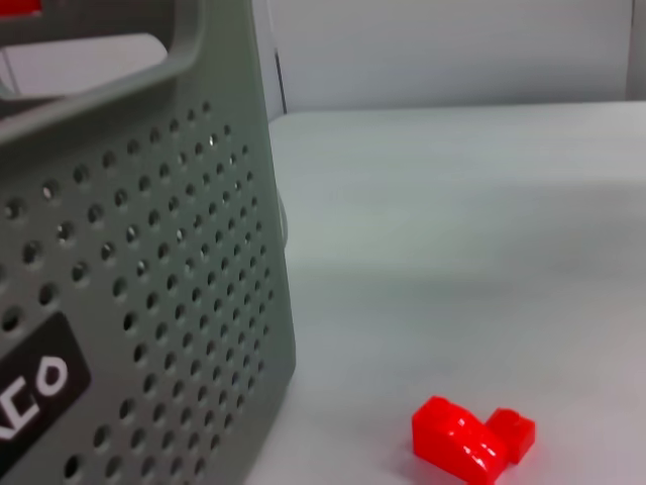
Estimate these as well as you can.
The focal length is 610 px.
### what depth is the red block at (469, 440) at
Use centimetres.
Along the camera's viewing axis, the red block at (469, 440) is 22.6 cm out.

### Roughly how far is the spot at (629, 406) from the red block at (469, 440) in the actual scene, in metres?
A straight line from the spot at (629, 406) to the red block at (469, 440) would be 0.075 m long.

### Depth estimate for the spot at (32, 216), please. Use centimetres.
The camera is separated from the spot at (32, 216) by 13.1 cm.

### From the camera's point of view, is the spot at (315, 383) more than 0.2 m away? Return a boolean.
true

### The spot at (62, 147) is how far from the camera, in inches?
From the lens, the spot at (62, 147) is about 5.4 in away.

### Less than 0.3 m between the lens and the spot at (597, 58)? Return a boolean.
false

